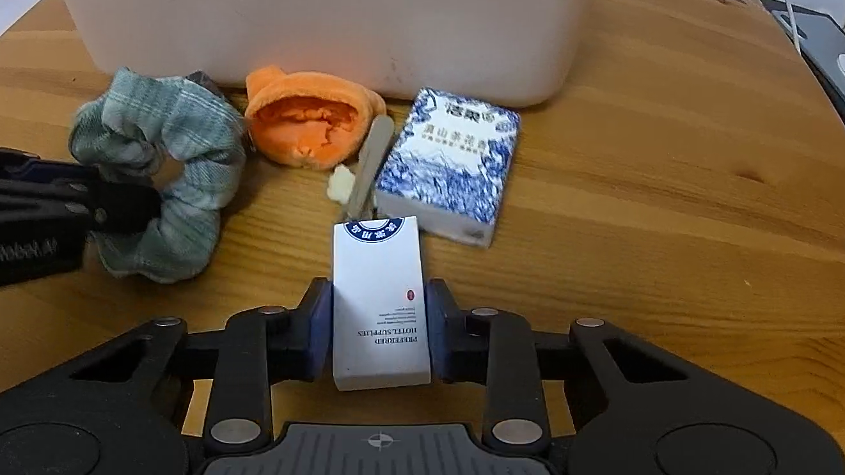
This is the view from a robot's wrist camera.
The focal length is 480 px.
Q: If the photo were rotated 90 degrees counterclockwise, would the blue-patterned tissue pack appear above or below the green scrunchie?
A: Above.
Q: If the image were flipped horizontally, which would be further left, the green scrunchie or the blue-patterned tissue pack?
A: The blue-patterned tissue pack.
